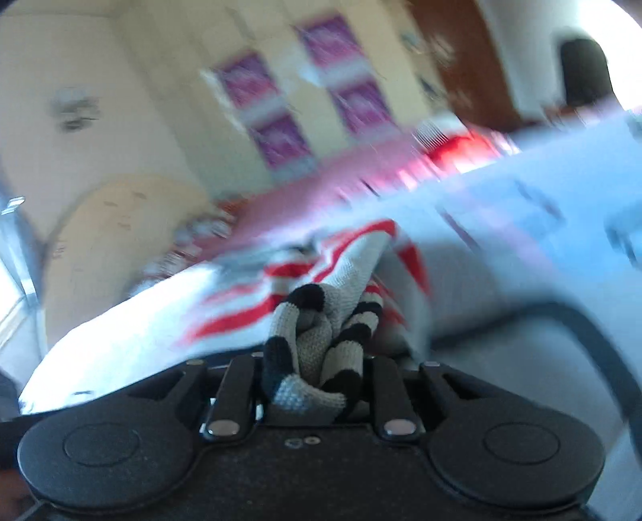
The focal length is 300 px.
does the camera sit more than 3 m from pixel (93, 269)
No.
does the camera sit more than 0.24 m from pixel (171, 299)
Yes.
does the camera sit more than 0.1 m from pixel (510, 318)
Yes.
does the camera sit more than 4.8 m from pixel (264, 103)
No.
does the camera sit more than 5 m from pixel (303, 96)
No.
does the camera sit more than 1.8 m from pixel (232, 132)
Yes.
